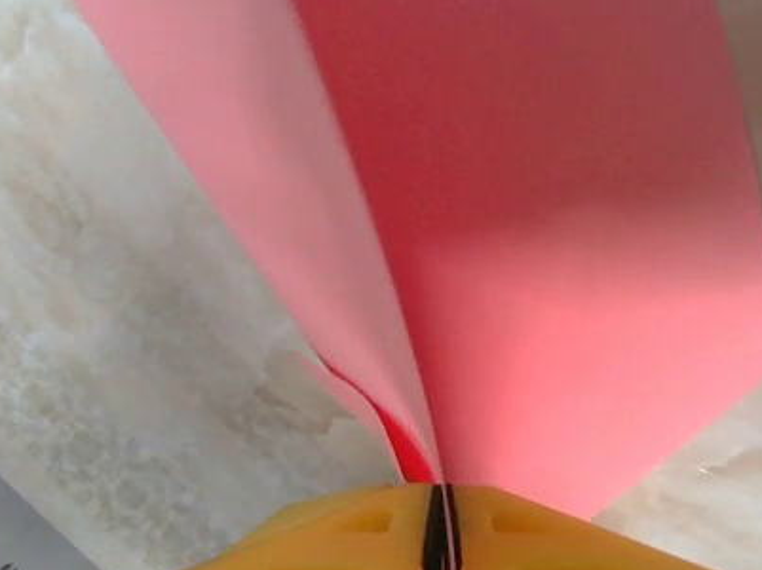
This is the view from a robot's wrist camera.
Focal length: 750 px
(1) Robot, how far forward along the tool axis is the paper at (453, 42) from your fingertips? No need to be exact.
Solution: 0.03 m forward.
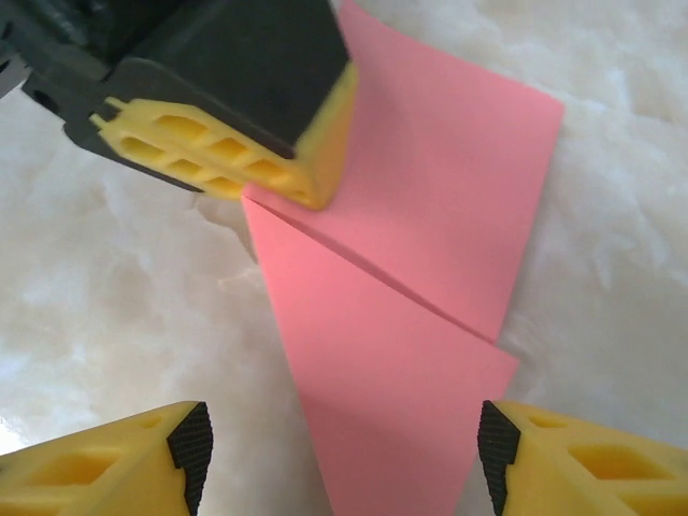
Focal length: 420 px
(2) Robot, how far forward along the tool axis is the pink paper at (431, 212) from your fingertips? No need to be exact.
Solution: 0.09 m forward.
